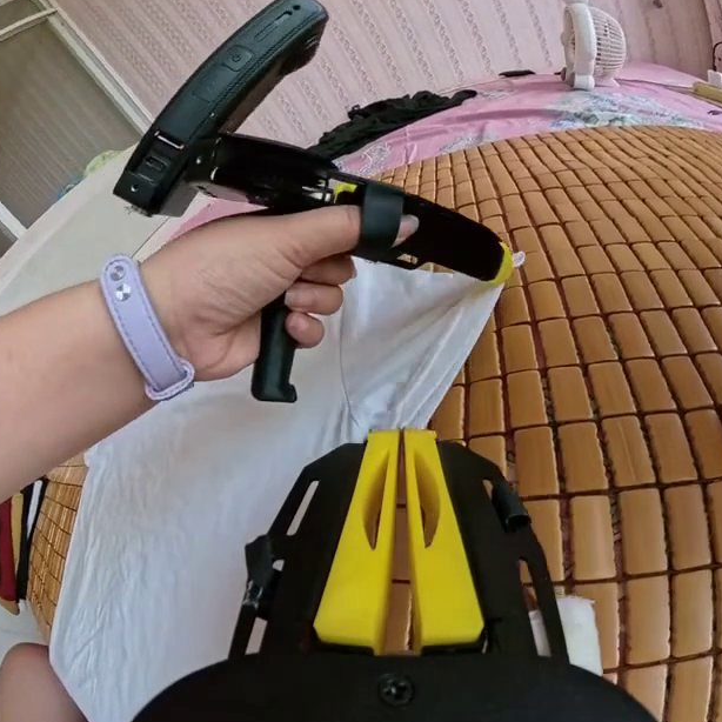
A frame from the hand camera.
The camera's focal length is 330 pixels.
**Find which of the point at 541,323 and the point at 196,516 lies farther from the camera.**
The point at 196,516.

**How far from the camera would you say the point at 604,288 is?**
About 7.9 in.

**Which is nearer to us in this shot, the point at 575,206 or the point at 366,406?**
The point at 366,406.

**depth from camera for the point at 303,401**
About 10.8 in.

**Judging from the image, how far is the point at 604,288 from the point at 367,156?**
About 27.8 in.

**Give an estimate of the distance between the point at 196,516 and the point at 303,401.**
About 5.5 in.

